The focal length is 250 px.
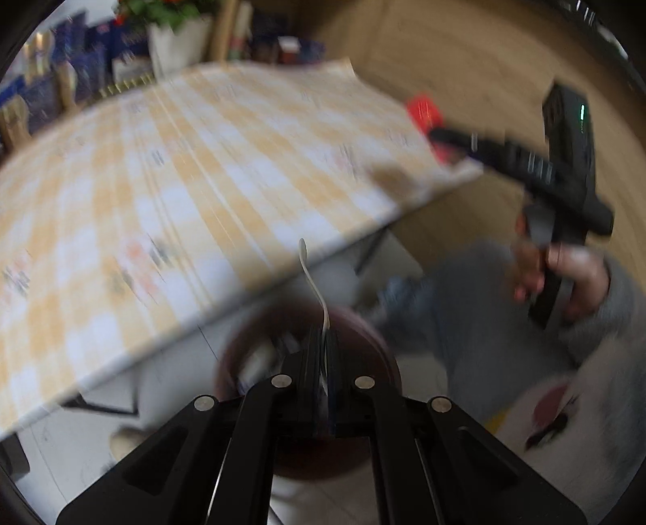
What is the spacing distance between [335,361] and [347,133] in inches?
15.21

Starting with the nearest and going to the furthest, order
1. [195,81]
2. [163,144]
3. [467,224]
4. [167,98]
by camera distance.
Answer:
[163,144]
[167,98]
[195,81]
[467,224]

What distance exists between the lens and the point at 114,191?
0.631 feet

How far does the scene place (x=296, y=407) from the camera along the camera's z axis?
68mm

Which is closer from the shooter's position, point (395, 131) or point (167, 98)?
point (167, 98)

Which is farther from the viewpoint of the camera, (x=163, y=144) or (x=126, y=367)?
(x=163, y=144)

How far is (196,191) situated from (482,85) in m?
0.78

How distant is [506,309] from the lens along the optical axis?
0.24 m

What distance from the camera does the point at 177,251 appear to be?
7.13 inches

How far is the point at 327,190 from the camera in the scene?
0.27 meters

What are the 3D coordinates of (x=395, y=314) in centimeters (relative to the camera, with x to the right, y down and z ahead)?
(14.1, 10.1, 46.4)

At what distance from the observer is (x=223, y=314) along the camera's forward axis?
0.566 feet

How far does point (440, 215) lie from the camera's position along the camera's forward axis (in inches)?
31.66

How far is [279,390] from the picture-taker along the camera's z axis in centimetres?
7.1

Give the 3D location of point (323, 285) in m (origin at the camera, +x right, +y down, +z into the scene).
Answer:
(0.002, 0.074, 0.788)

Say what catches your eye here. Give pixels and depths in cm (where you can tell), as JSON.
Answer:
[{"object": "dark red trash bin", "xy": [376, 351], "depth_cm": 36.5}, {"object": "grey sleeve", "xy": [598, 323]}, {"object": "thin cream plastic fork", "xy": [302, 250]}]

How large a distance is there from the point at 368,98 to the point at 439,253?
602 millimetres

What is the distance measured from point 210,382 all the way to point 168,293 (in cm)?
50.0
